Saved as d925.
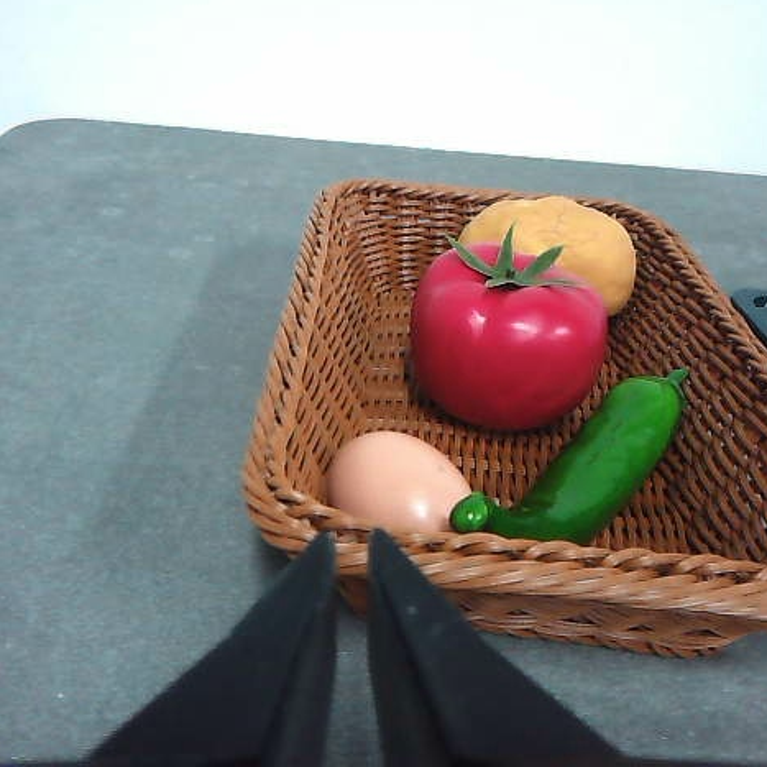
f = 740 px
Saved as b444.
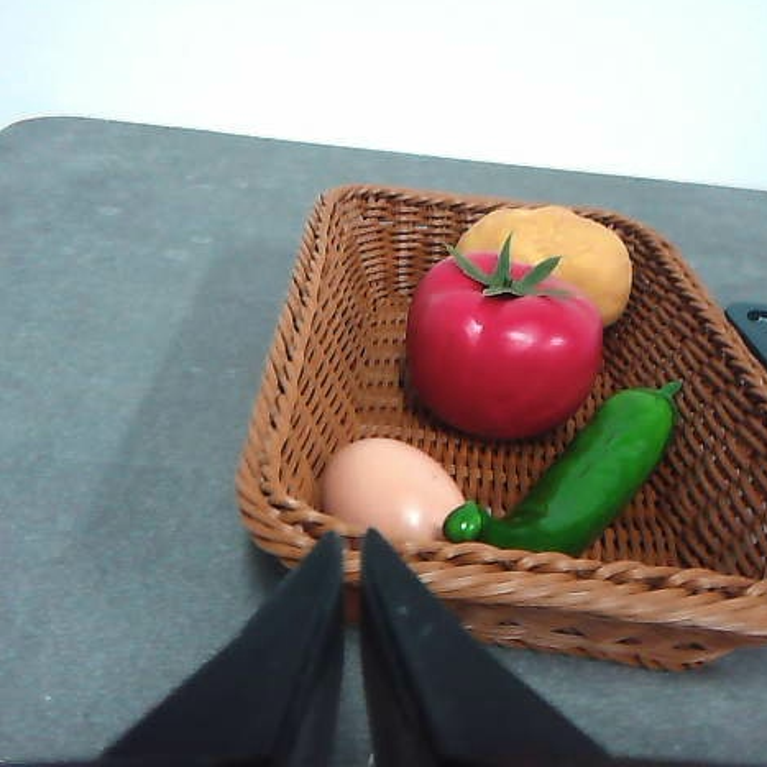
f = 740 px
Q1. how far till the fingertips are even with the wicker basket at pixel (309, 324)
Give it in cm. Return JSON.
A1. {"answer_cm": 18}

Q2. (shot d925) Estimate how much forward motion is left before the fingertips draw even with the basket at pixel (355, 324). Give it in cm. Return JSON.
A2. {"answer_cm": 25}

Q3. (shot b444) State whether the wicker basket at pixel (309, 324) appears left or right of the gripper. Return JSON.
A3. {"answer": "left"}

